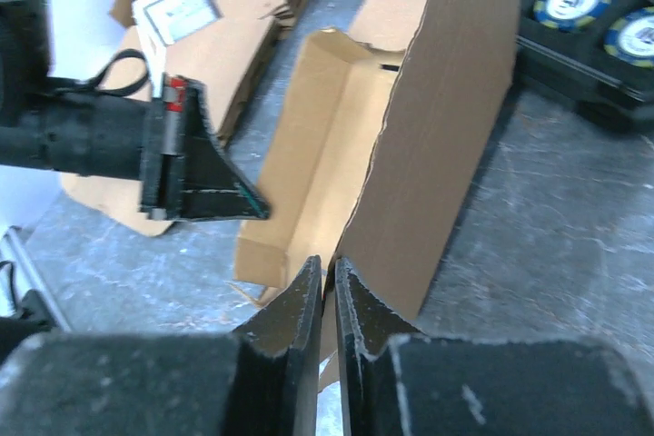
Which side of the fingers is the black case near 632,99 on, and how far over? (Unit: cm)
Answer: 16.2 right
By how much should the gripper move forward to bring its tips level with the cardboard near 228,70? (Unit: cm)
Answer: 35.7
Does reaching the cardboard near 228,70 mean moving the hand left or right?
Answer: left
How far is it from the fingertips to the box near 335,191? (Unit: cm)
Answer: 18.6
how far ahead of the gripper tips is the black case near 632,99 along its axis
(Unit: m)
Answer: 0.100
